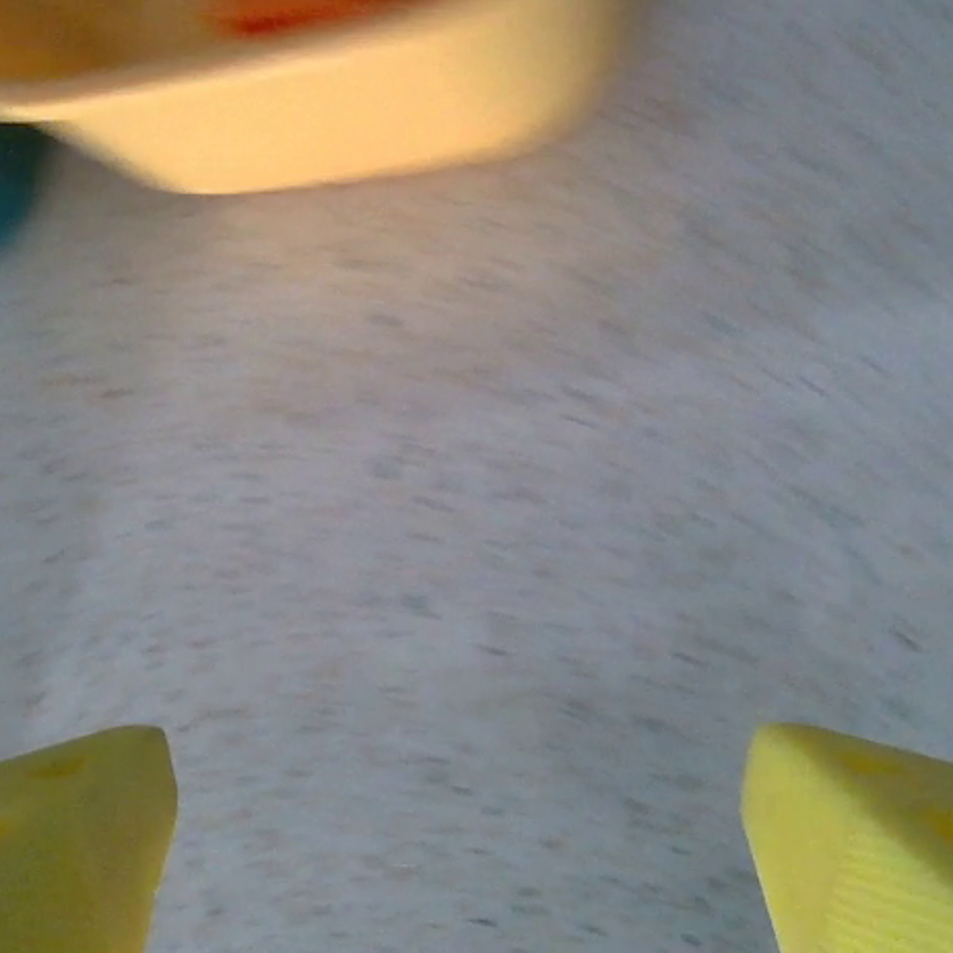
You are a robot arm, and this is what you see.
**Question:** Please find the distance between the yellow-orange tray located at [298, 118] and the gripper's fingertips.
[1] 12.5 centimetres [2] 6.3 centimetres
**Answer:** 1

